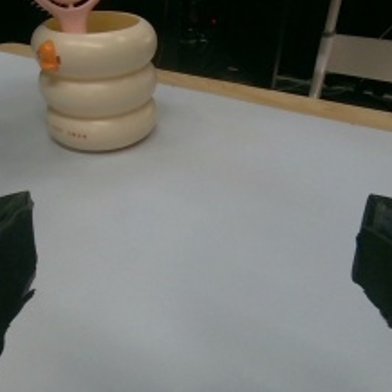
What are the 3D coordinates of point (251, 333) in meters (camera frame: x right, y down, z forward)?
(0.028, 0.069, 0.202)

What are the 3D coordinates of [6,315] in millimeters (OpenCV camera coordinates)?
(-39, 25, 77)

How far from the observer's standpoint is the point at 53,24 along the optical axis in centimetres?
31.4

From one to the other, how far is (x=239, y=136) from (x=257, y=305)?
7.55 inches

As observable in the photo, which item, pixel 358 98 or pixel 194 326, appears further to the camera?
pixel 358 98

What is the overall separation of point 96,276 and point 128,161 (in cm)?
12.8

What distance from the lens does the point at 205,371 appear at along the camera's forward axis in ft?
0.601

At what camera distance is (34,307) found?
203mm

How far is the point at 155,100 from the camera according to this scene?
0.433 metres

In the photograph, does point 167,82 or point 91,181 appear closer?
point 91,181

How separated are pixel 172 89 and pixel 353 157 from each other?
0.218 m

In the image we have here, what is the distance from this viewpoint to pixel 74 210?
0.892ft

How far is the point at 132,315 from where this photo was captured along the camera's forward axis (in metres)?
0.205

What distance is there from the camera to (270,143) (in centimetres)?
36.1

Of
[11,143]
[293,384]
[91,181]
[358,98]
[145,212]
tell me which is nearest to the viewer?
[293,384]

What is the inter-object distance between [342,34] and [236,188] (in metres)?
1.504

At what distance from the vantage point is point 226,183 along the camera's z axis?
0.307 m

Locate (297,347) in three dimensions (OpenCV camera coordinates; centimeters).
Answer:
(4.8, 7.4, 19.7)

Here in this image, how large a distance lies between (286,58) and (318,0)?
0.889 ft

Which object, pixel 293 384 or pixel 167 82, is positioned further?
pixel 167 82

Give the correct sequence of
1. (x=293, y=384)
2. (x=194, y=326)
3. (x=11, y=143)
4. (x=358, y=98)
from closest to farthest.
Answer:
1. (x=293, y=384)
2. (x=194, y=326)
3. (x=11, y=143)
4. (x=358, y=98)

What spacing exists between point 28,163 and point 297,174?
0.726ft

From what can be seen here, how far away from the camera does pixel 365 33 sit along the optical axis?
173.0 cm
